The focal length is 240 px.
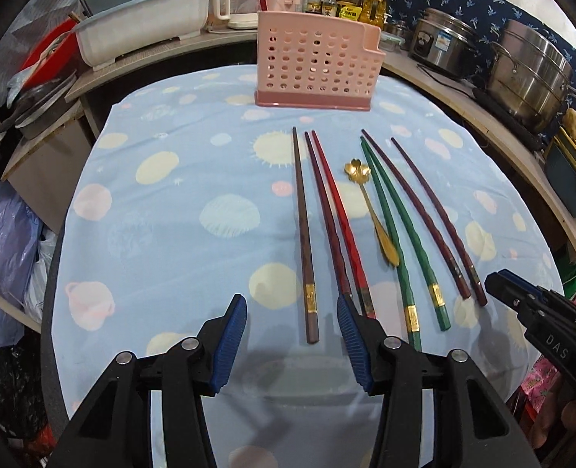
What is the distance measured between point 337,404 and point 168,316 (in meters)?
0.127

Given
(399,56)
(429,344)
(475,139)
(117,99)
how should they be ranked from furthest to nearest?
1. (399,56)
2. (117,99)
3. (475,139)
4. (429,344)

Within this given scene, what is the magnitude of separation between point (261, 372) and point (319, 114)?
12.48 inches

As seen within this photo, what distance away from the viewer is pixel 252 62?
25.25 inches

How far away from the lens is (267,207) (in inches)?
7.87

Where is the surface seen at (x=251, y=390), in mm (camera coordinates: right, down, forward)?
(-22, 96, 120)

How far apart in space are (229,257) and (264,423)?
0.120 m

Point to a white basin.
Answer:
(137,30)

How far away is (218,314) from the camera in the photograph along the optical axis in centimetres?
14.6

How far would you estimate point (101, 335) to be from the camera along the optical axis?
0.399 ft

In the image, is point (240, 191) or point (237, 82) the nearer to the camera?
point (240, 191)

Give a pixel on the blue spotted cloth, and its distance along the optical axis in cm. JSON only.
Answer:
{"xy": [156, 226], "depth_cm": 18.0}

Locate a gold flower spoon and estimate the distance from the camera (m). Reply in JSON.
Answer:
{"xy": [371, 206], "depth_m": 0.211}

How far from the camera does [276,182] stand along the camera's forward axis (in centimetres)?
21.8

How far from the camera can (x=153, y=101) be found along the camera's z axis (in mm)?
322

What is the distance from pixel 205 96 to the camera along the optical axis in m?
0.324

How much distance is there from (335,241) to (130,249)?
17.0 cm

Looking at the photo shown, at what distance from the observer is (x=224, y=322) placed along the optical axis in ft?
0.307

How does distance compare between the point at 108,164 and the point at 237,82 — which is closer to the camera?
the point at 108,164

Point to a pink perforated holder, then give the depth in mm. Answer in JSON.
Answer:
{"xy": [314, 65], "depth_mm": 262}

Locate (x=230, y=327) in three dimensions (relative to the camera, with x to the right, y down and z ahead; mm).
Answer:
(-25, 39, 93)
